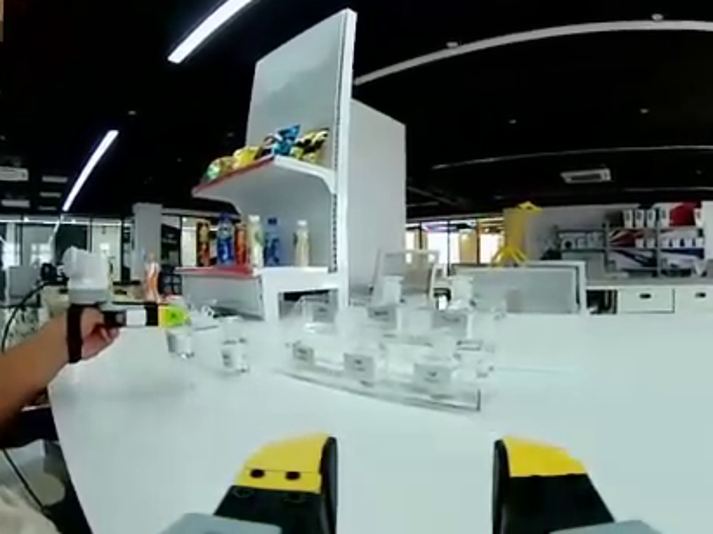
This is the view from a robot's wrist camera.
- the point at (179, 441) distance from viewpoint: 0.324 meters
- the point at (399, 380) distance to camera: 0.460 meters
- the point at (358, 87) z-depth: 3.647 meters
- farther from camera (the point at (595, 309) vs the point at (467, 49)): the point at (467, 49)
